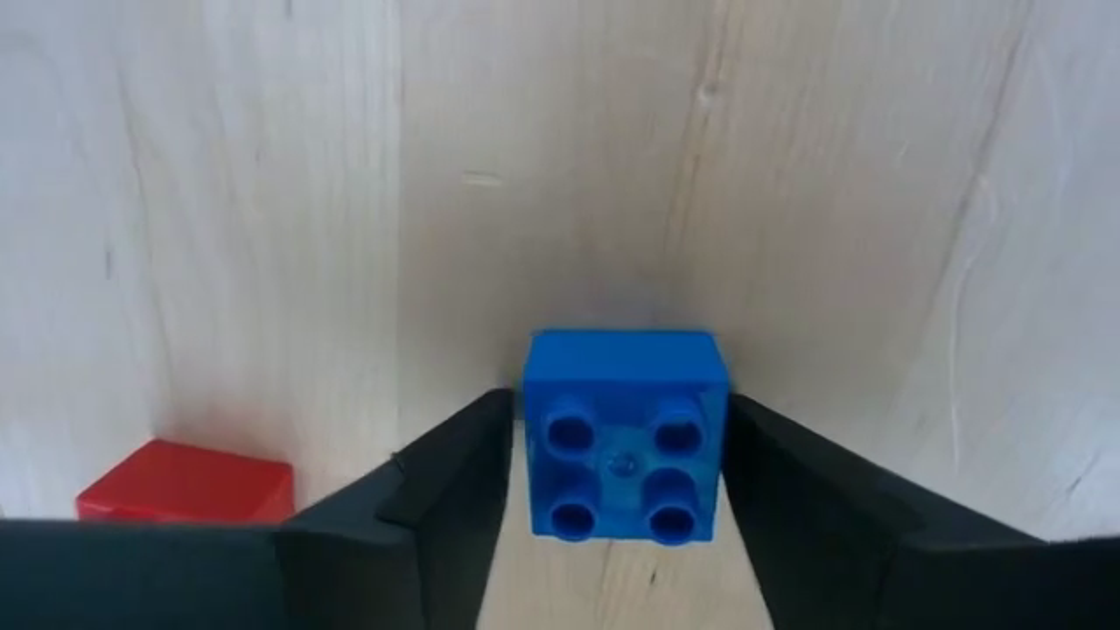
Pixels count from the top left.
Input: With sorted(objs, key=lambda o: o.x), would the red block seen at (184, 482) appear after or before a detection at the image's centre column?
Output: before
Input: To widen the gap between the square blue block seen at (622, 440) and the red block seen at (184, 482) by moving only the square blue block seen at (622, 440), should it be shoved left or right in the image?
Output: right
